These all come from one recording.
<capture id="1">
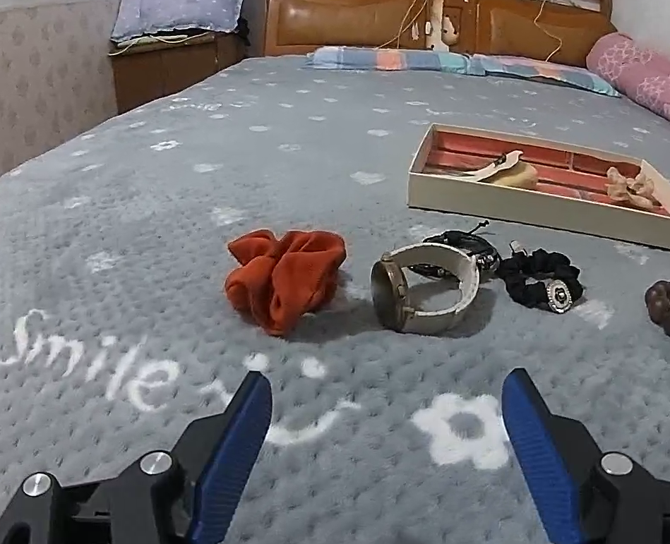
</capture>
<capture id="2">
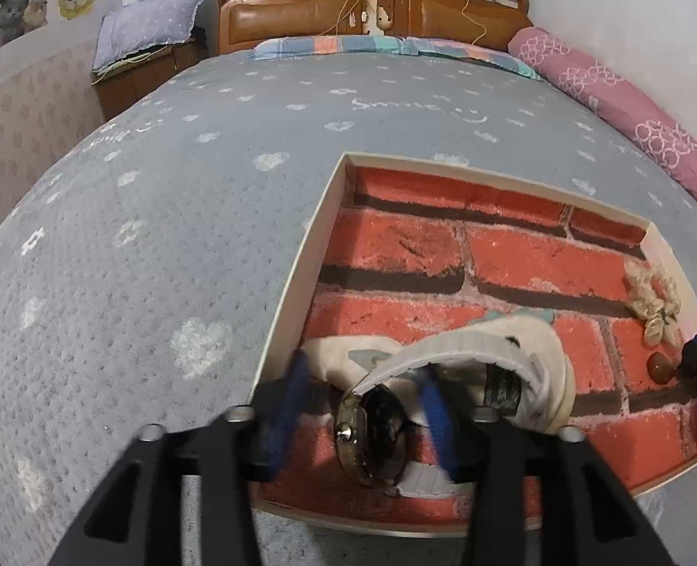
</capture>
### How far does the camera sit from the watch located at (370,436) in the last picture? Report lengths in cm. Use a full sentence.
Seen from the camera, the watch located at (370,436) in the last picture lies at a depth of 10.4 centimeters.

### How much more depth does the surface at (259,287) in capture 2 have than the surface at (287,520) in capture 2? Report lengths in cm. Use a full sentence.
The depth of the surface at (259,287) in capture 2 minus the depth of the surface at (287,520) in capture 2 comes out to 8.4 centimeters.

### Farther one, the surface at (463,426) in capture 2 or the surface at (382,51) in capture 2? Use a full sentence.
Comparing how far the surface at (463,426) in capture 2 and the surface at (382,51) in capture 2 are from the camera, the farther is the surface at (382,51) in capture 2.

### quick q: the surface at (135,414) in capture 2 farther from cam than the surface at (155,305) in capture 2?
Nope.

